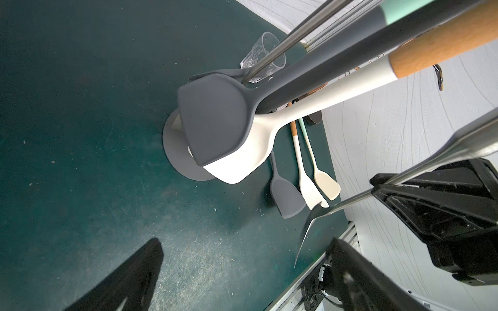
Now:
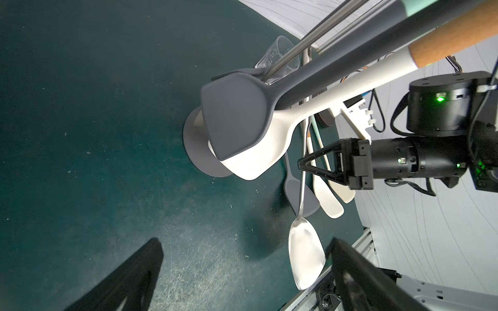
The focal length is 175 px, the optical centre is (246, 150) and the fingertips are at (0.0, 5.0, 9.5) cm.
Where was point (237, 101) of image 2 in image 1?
[215, 107]
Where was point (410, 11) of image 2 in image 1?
[389, 19]
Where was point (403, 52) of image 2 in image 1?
[383, 62]
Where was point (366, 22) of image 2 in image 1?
[352, 20]
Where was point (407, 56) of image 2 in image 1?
[387, 66]
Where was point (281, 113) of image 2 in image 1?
[262, 118]
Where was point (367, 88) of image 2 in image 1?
[346, 96]
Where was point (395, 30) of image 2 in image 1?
[375, 39]
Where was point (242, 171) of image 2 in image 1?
[224, 176]
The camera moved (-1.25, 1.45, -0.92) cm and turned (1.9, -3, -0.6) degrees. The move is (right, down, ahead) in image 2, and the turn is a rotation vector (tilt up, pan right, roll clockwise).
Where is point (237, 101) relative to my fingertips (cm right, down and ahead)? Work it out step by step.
Same point in image 1: (215, 107)
Lens distortion: small
Without the rotation = (215, 107) rotated by (-1.9, 3, 0.6) degrees = (225, 113)
Parallax in x = 225 − 237 = -12 px
Pixels from centre = 225 − 246 = -21 px
Depth = (focal length × move right − pixels from centre × move ahead) / parallax = (175 × (-1.25) − (-21) × (-0.92)) / (-12) = (-218.75 − 19.32) / (-12) = -238.07 / (-12) = 19.8 cm
Right of the camera ≈ -0.9 cm
Down from the camera ≈ -5.1 cm
Offset = (right, down, depth) − fingertips = (-0.9, -5.1, 19.8) − (0.0, 5.0, 9.5) = (-0.9, -10.1, 10.3) cm
Between the fingers? no
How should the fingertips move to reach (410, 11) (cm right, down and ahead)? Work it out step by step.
Same point in image 1: (389, 19)
Lens distortion: small
Without the rotation = (389, 19) rotated by (-1.9, 3, 0.6) degrees = (403, 24)
Parallax in y = 24 − 11 = 13 px
Pixels from centre = 24 − 150 = -126 px
Depth = (focal length × move down − pixels from centre × move ahead) / parallax = (175 × 1.45 − (-126) × (-0.92)) / 13 = (253.75 − 115.92) / 13 = 137.83 / 13 = 10.6 cm
Right of the camera ≈ 10.0 cm
Down from the camera ≈ -8.0 cm
Offset = (right, down, depth) − fingertips = (10.0, -8.0, 10.6) − (0.0, 5.0, 9.5) = (10.0, -13.0, 1.1) cm
Between the fingers? no
